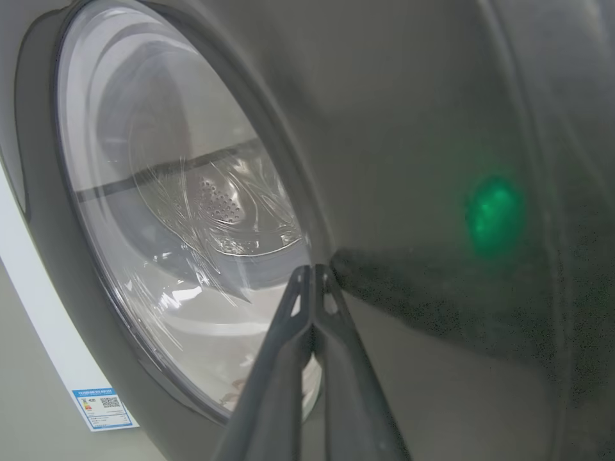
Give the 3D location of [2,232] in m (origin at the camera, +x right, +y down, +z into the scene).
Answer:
(-0.340, 0.002, 0.339)

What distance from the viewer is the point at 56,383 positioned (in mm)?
571

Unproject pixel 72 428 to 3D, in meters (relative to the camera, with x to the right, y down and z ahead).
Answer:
(-0.404, 0.340, 0.504)

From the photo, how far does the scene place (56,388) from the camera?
56.3 cm

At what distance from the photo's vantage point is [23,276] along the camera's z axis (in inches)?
14.36

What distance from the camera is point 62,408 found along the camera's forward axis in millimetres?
532

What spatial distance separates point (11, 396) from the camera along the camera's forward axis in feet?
1.758

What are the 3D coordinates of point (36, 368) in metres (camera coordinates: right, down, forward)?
(-0.538, 0.274, 0.591)

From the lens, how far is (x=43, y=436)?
0.486 metres

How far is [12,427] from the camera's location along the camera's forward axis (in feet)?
1.610

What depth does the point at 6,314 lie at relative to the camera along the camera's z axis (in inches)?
27.30

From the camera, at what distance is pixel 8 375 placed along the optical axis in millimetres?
569
